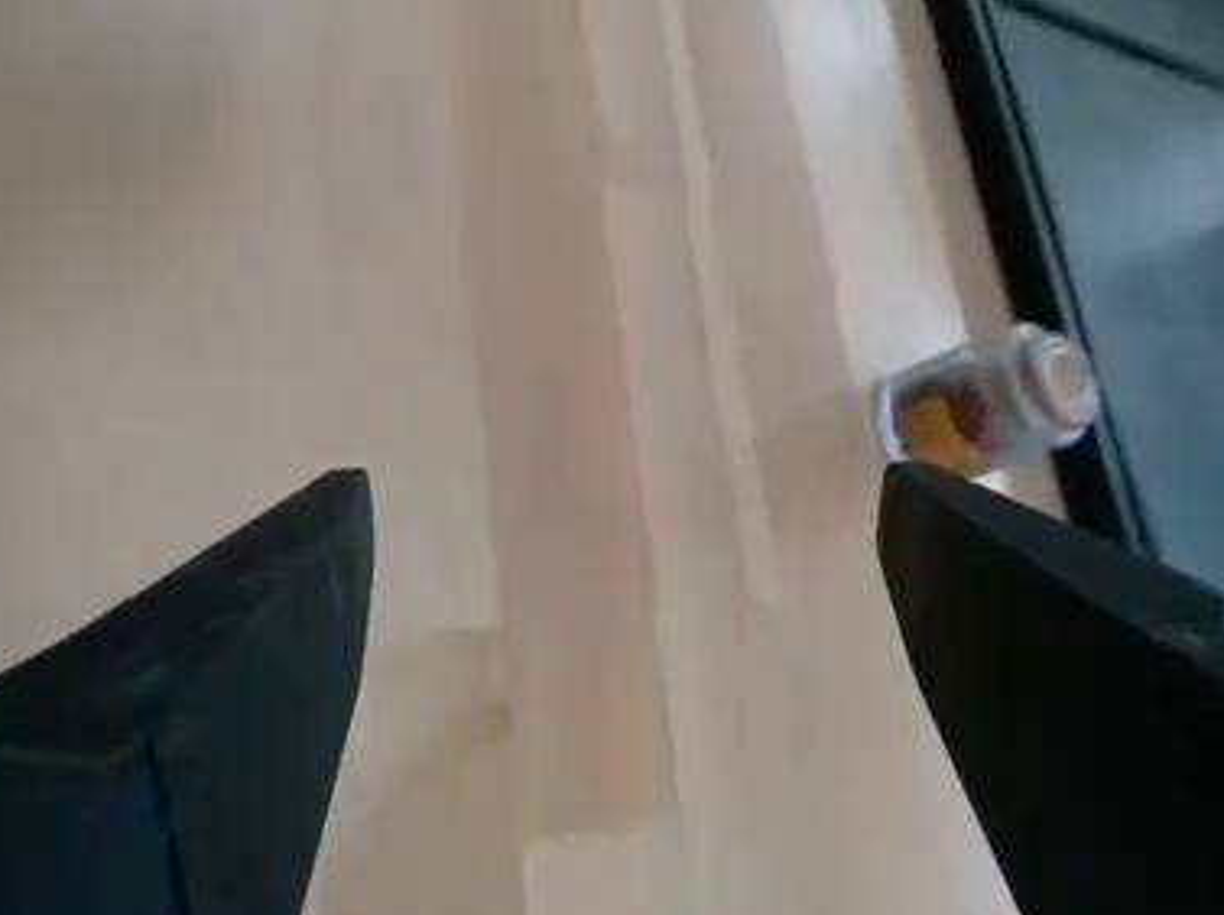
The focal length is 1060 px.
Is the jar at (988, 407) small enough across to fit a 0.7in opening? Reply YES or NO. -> NO
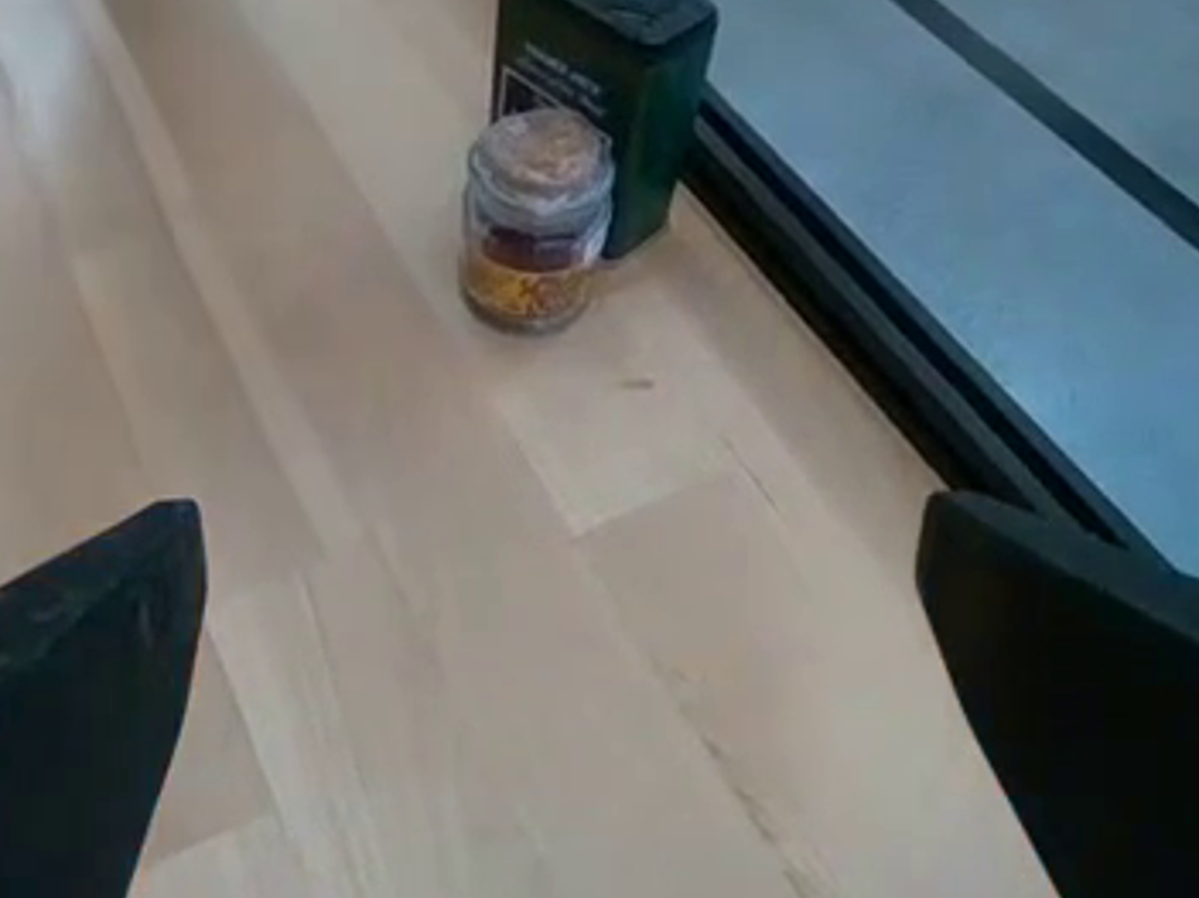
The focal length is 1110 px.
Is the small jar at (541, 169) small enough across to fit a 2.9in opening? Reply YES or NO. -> YES
